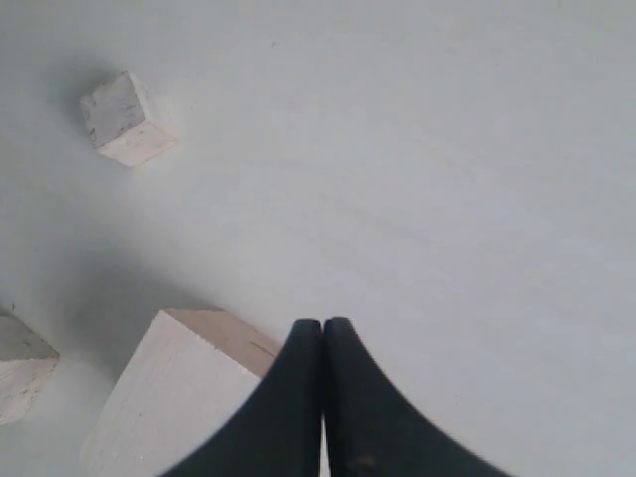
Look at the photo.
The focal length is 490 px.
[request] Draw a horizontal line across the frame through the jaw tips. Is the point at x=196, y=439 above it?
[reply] No
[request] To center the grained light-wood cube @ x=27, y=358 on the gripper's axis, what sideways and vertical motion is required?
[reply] Left 7.1 inches / down 4.6 inches
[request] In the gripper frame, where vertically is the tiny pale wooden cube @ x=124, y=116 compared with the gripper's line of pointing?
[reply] Up 1.0 inches
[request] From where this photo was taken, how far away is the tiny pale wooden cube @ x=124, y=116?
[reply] About 12.3 inches
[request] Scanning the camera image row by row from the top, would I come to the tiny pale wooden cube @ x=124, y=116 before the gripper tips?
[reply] Yes
